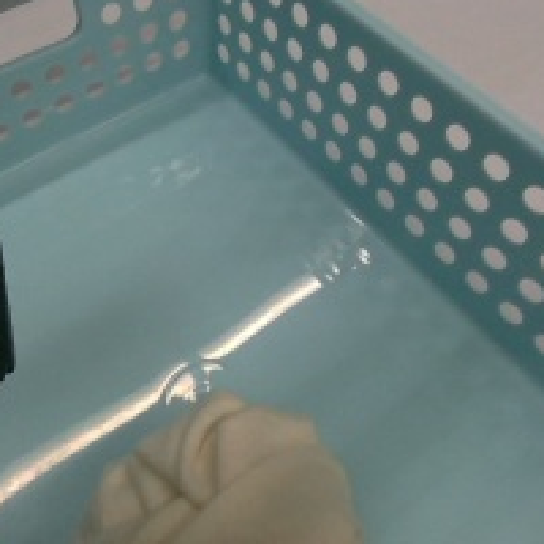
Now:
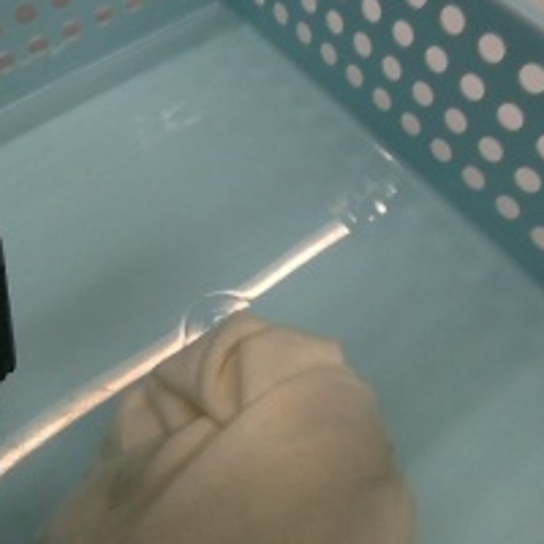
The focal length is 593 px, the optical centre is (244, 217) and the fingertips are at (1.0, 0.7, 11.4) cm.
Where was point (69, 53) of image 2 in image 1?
[62, 122]
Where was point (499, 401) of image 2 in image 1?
[466, 466]
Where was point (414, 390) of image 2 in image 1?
[383, 453]
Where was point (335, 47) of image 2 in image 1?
[315, 124]
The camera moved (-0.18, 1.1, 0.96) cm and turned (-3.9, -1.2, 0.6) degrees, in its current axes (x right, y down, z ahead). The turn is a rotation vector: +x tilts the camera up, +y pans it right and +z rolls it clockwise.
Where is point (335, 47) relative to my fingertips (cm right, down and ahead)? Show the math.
Match in image 1: (315, 124)
Lens distortion: small
Without the rotation = (315, 124) rotated by (3.9, 1.2, -0.6) degrees = (327, 81)
Parallax in y = 81 - 47 = 34 px
Pixels from centre = 81 - 217 = -136 px
Depth = (focal length · move down - pixels from centre · move ahead) / parallax = (593 · 1.1 - (-136) · 0.96) / 34 = (652.3 - (-130.56)) / 34 = 782.86 / 34 = 23.0 cm
Right of the camera = (x - centre x) · depth / focal length = (335 - 244) · 23.0 / 593 = 3.5 cm
Down from the camera = (y - centre y) · depth / focal length = (47 - 217) · 23.0 / 593 = -6.6 cm
Offset = (right, down, depth) - fingertips = (3.5, -6.6, 23.0) - (1.0, 0.7, 11.4) = (2.5, -7.3, 11.6) cm
Is that point where the fingertips would close? no
